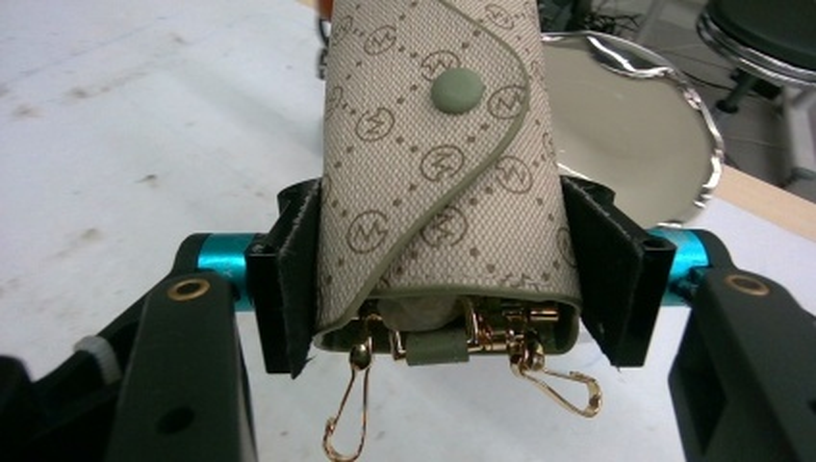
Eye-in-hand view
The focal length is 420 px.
For the round chrome-rimmed dish located at column 637, row 139 versus the green snap button, closer to the camera is the green snap button.
From the image, the width of the green snap button is estimated at 0.011 metres.
The distance from the green snap button located at column 457, row 89 to the round chrome-rimmed dish located at column 637, row 139 is 0.196 metres.
